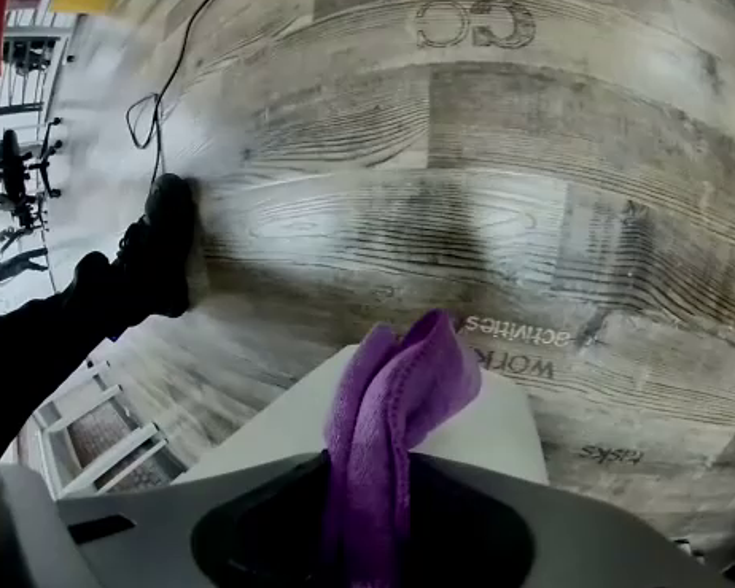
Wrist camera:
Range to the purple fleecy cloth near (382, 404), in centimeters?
8.9 centimeters
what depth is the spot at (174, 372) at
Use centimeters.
57.2 centimeters
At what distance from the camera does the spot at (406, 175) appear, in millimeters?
215 millimeters
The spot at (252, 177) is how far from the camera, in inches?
11.2 inches
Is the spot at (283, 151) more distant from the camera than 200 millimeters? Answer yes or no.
Yes
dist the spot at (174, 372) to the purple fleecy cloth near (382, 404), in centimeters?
77.5 centimeters
